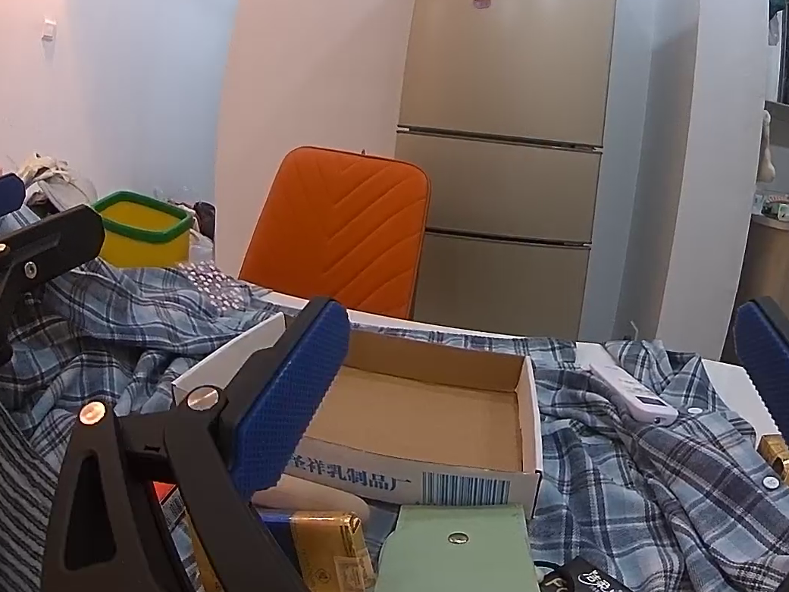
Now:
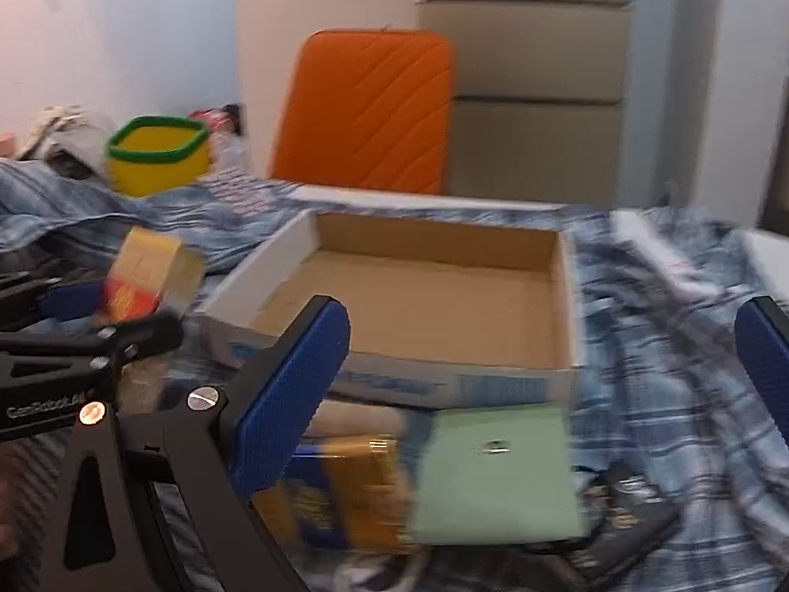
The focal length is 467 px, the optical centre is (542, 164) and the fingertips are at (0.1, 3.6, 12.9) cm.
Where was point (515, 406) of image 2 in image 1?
[476, 506]
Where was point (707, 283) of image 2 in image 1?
[666, 406]
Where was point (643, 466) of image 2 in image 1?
[604, 563]
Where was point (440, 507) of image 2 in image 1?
[403, 585]
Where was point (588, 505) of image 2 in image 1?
out of view
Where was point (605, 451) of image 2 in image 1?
[566, 551]
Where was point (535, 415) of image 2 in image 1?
[496, 514]
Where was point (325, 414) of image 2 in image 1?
[293, 490]
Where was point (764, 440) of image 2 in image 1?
[723, 539]
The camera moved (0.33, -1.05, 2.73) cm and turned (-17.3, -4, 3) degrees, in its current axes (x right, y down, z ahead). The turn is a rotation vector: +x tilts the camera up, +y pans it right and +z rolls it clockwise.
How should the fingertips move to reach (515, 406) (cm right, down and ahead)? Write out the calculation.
Match in image 1: (476, 506)
Lens distortion: too large to triangulate
Estimated depth ≈ 23.1 cm
Right of the camera ≈ -1.5 cm
Down from the camera ≈ 13.3 cm
From the fingertips = (right, down, depth) - fingertips = (-1.5, 13.3, 23.1) - (0.1, 3.6, 12.9) = (-1.6, 9.7, 10.2) cm
Is that point where the fingertips would close? no
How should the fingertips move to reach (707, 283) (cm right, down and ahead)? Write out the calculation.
Match in image 1: (666, 406)
Lens distortion: too large to triangulate
Estimated depth ≈ 35.1 cm
Right of the camera ≈ 13.3 cm
Down from the camera ≈ 9.6 cm
From the fingertips = (right, down, depth) - fingertips = (13.3, 9.6, 35.1) - (0.1, 3.6, 12.9) = (13.2, 6.0, 22.2) cm
Is that point where the fingertips would close? no
